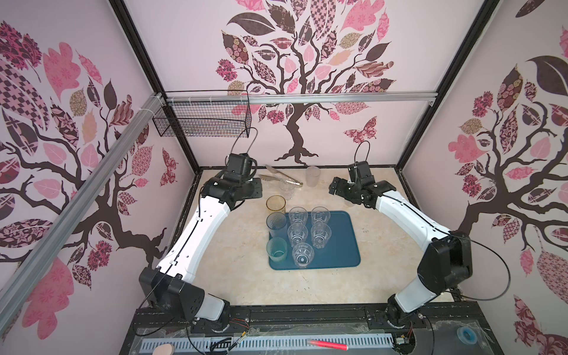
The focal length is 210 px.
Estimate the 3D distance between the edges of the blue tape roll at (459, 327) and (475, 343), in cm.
5.9
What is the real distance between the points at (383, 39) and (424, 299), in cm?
86.3
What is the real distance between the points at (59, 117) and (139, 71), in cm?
38.6
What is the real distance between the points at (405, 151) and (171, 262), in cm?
120.7
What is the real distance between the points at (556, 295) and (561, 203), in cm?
24.0
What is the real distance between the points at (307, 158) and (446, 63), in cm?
72.2
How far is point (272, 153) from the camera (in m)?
1.212
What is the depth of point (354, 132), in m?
1.129
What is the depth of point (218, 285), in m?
0.832
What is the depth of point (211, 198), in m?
0.495
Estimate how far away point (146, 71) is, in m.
0.819
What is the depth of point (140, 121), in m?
0.758
